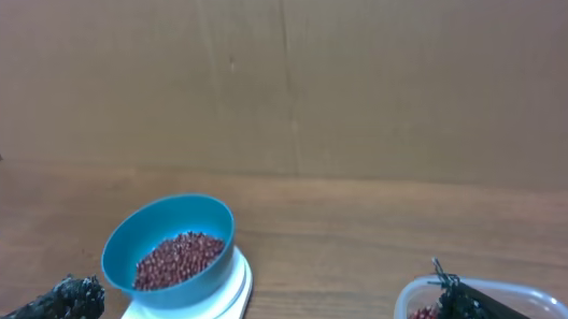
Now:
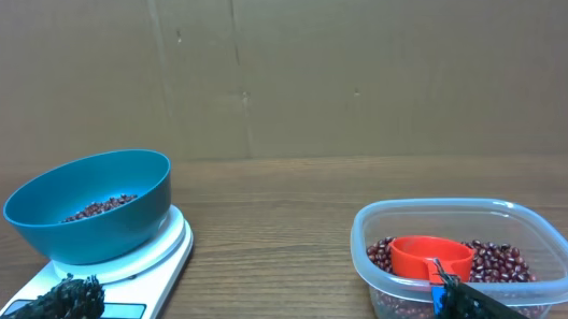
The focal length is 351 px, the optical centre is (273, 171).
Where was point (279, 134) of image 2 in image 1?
[327, 156]
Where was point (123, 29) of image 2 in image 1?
[178, 55]
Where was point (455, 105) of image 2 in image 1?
[509, 141]
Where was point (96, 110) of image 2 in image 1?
[154, 124]
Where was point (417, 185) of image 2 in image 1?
[461, 225]
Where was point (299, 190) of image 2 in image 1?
[345, 222]
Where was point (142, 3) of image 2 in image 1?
[196, 33]
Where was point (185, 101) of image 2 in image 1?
[237, 122]
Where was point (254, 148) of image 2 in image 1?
[302, 166]
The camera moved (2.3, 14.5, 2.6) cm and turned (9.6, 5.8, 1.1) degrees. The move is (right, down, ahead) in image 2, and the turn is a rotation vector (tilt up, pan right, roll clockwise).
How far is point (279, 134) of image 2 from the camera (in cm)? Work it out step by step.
Same point in image 1: (327, 156)
Lens distortion: small
With the camera's turn undone = (327, 156) rotated by (-9.6, -5.8, -1.1) degrees = (291, 214)
Disparity in y = 214 - 134 = 80 px
Pixels from centre = 214 - 171 = 43 px
Depth = (focal length × move down - pixels from centre × move ahead) / disparity = (351 × 14.5 - 43 × 2.6) / 80 = (5089.5 - 111.8) / 80 = 4977.7 / 80 = 62.2 cm
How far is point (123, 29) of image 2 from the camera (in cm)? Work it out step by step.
Same point in image 1: (178, 55)
Lens distortion: small
With the camera's turn undone = (178, 55) rotated by (-9.6, -5.8, -1.1) degrees = (142, 117)
Disparity in y = 117 - 29 = 88 px
Pixels from centre = 117 - 171 = -54 px
Depth = (focal length × move down - pixels from centre × move ahead) / disparity = (351 × 14.5 - (-54) × 2.6) / 88 = (5089.5 - (-140.4)) / 88 = 5229.9 / 88 = 59.4 cm
